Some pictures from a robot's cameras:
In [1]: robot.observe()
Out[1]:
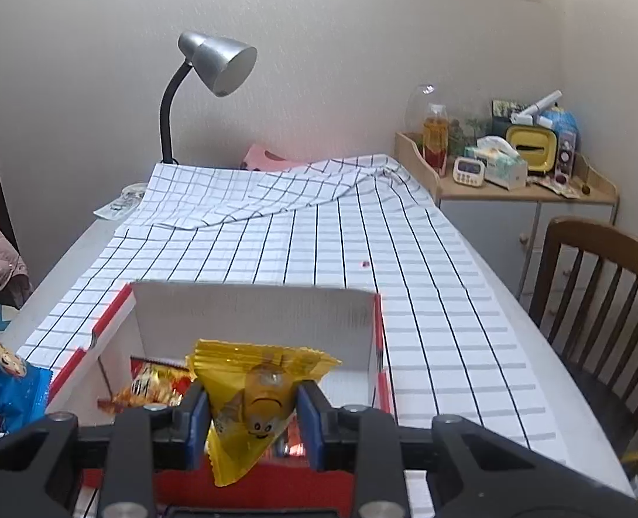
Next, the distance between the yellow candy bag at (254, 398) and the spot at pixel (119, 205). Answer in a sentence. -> The straight-line distance between the yellow candy bag at (254, 398) and the spot at pixel (119, 205) is 987 millimeters.
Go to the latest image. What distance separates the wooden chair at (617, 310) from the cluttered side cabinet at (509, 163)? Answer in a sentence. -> From the wooden chair at (617, 310) to the cluttered side cabinet at (509, 163) it is 453 millimeters.
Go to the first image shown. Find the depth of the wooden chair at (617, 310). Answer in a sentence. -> The estimated depth of the wooden chair at (617, 310) from the camera is 893 millimeters.
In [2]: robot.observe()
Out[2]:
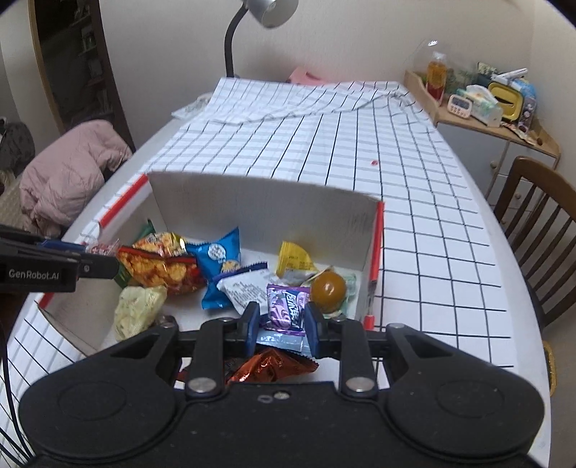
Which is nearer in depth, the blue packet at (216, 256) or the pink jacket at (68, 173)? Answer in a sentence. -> When the blue packet at (216, 256) and the pink jacket at (68, 173) are compared by distance to the camera, the closer is the blue packet.
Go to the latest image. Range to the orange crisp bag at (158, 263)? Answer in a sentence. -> The orange crisp bag at (158, 263) sits 253 millimeters from the camera.
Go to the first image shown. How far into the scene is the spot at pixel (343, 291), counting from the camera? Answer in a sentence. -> The z-distance from the camera to the spot at pixel (343, 291) is 453 millimeters.
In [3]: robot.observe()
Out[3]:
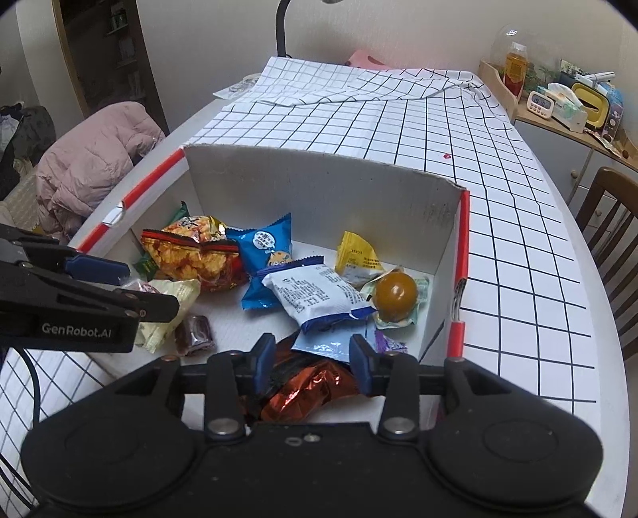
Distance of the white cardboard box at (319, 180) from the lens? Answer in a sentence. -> The white cardboard box at (319, 180) appears at a camera distance of 253 millimeters.
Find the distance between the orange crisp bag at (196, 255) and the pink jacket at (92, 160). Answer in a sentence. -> In the real scene, the orange crisp bag at (196, 255) and the pink jacket at (92, 160) are separated by 876 millimeters, point to point.
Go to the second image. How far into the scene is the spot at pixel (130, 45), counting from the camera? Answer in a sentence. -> Looking through the camera, the spot at pixel (130, 45) is about 773 millimeters away.
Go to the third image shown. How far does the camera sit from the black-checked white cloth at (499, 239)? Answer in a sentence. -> The camera sees the black-checked white cloth at (499, 239) at a depth of 312 millimeters.
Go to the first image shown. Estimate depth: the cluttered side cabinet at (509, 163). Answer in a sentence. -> From where the picture was taken, the cluttered side cabinet at (509, 163) is about 1004 millimeters away.
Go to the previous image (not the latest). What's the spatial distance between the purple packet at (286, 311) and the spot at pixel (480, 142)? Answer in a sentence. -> A straight line from the purple packet at (286, 311) to the spot at pixel (480, 142) would be 853 millimeters long.
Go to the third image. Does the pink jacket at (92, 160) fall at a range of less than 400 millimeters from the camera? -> no
